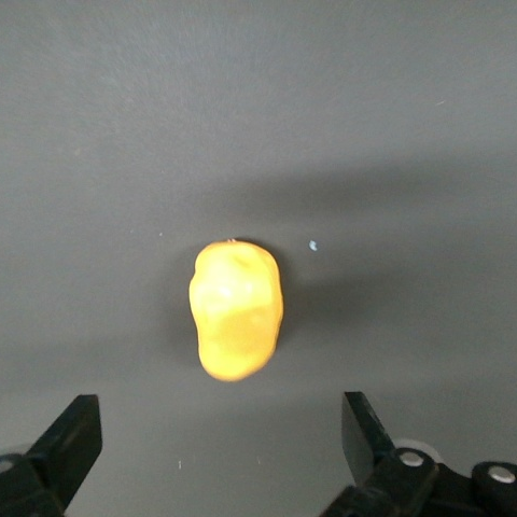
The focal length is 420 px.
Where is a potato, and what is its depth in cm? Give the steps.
Location: (236, 310)
Edges: (227, 241), (247, 376)
Size in pixels = √((247 - 227)² + (376 - 241)²) = 136 px
Actual size ≈ 8.7 cm
Distance = focal length × actual size / size in pixels = 420 × 8.7 / 136 = 26.9 cm
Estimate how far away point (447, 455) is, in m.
0.35
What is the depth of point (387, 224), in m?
0.29
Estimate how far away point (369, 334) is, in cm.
31.4
